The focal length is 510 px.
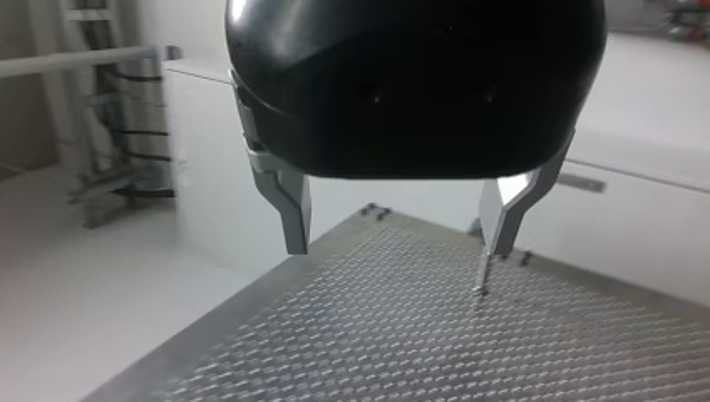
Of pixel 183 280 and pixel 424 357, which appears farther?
pixel 183 280

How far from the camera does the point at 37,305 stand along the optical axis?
1.743m

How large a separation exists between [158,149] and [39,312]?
106.4cm

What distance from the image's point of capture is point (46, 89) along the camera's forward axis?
9.714ft

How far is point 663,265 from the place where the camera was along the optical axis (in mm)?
1112

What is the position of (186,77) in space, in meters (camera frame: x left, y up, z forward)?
(0.562, 0.449, 1.648)

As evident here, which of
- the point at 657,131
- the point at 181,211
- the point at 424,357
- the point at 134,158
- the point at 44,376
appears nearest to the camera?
the point at 424,357

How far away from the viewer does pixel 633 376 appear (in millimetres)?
557

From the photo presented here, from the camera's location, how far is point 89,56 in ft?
7.269

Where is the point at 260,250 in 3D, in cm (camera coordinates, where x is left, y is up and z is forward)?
(34.7, -11.6, 175.6)

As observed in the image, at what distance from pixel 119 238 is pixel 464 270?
1871 millimetres

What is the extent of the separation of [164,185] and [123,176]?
20.1cm

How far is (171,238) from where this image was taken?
220.9 centimetres

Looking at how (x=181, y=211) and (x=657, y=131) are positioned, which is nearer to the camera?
(x=657, y=131)

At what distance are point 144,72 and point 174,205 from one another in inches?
26.18

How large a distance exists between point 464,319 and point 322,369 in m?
0.197

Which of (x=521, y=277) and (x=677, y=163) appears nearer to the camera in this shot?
(x=521, y=277)

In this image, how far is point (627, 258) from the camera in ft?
3.764

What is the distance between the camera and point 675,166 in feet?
3.711

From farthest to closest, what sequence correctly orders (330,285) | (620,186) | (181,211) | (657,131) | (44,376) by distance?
(181,211) > (44,376) > (657,131) > (620,186) > (330,285)

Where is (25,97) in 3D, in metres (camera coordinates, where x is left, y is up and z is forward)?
(1.888, 0.671, 2.874)

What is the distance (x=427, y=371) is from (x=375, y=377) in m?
0.058

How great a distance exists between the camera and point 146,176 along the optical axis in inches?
102.07
